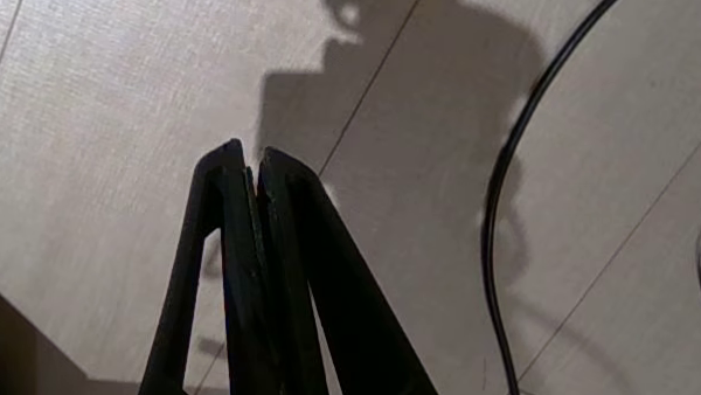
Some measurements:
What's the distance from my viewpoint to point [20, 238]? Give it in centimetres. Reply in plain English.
Relative to the camera, point [20, 238] sits at a depth of 44.5 cm.

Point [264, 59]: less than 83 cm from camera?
yes

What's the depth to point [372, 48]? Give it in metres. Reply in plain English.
Point [372, 48] has a depth from the camera of 0.438 m.

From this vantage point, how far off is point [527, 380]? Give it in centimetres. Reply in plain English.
The distance from the camera to point [527, 380] is 56.5 cm.

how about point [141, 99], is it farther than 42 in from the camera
no

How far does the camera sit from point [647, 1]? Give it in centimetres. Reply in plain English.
The z-distance from the camera to point [647, 1] is 45.9 cm.

